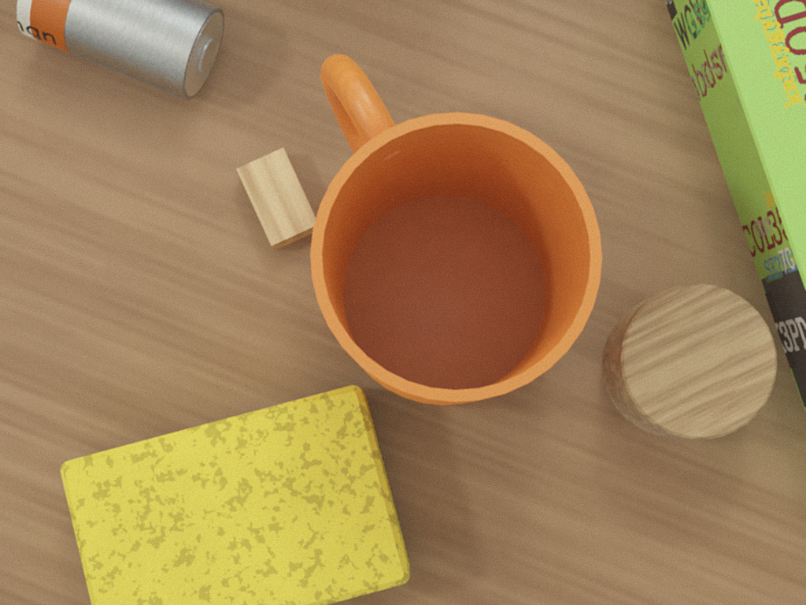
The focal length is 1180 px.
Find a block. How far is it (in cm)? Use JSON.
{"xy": [278, 198], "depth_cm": 40.2}
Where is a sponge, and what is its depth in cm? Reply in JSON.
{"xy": [242, 510], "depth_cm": 37.0}
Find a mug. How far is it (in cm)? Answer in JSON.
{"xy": [449, 249], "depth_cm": 40.7}
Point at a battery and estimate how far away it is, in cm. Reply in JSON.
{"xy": [133, 37], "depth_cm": 38.6}
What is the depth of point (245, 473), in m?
0.371
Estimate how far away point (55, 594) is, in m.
0.401
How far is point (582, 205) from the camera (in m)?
0.307
